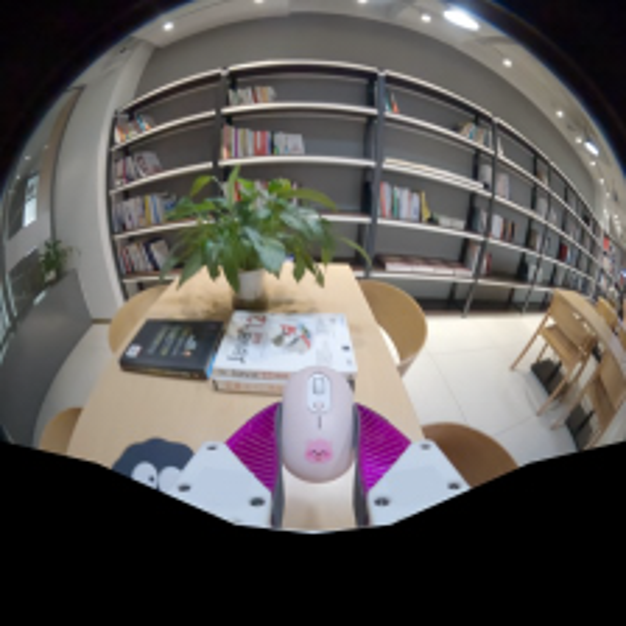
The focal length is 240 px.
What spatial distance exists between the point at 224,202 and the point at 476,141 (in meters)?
2.207

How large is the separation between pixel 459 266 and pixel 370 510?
245.6 cm

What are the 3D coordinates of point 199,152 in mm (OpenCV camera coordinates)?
(-932, -1311, 1515)

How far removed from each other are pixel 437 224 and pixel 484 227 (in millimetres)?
544

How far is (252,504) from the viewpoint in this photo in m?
0.064

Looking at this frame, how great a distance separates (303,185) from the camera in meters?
1.756

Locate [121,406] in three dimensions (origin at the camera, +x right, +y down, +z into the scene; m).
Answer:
(-0.393, 0.193, 0.350)

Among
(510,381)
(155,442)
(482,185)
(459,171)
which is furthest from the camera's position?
(459,171)

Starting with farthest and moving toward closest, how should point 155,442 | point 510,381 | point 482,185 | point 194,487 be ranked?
1. point 482,185
2. point 510,381
3. point 155,442
4. point 194,487

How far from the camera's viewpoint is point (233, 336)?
49.4cm

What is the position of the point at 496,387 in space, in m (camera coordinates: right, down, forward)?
(1.335, 0.547, 1.345)

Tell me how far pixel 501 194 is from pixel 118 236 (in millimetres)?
3461

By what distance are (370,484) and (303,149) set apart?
6.388ft

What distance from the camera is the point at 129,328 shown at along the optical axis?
2.313 ft

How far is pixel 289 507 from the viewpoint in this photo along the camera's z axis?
0.832ft

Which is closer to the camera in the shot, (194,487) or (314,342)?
(194,487)

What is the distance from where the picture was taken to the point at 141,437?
1.005 ft

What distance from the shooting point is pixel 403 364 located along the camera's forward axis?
1.892 ft

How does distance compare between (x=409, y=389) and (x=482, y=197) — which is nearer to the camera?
(x=409, y=389)

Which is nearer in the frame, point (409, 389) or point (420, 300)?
point (409, 389)

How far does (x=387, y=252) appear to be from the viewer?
2121mm

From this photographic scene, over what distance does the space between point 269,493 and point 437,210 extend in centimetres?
234.0

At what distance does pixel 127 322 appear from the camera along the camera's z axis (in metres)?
0.694
